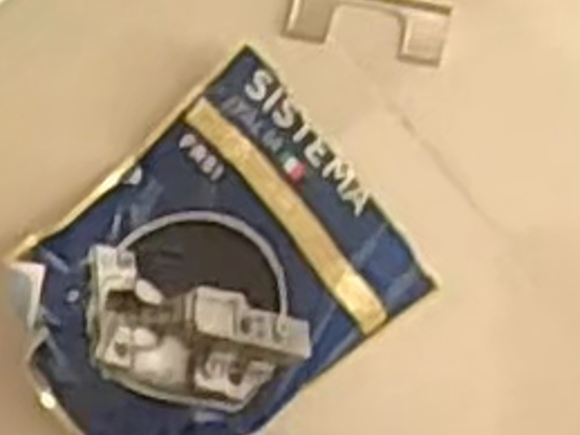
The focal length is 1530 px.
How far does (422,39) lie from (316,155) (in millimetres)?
64

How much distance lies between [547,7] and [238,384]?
0.190m

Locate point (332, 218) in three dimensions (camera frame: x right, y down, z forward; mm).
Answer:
(16, 0, 589)

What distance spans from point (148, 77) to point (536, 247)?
0.176m

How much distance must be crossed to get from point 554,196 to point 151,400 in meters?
0.178

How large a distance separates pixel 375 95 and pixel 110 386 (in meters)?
0.154

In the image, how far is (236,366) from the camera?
0.595 meters

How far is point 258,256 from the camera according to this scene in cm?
60.8

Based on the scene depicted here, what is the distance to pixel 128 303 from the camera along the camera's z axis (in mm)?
611

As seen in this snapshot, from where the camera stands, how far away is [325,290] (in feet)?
1.920

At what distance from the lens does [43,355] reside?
0.593 metres

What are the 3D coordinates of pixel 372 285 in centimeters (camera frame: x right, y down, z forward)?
(3.2, 2.6, 58.9)

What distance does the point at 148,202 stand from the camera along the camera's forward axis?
0.615 meters

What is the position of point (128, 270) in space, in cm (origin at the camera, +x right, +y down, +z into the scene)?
(-6.5, 2.1, 61.5)

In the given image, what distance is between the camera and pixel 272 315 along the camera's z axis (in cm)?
59.4

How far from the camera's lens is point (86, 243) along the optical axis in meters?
0.613

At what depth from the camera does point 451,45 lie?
606 mm

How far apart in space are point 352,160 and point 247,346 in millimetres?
85
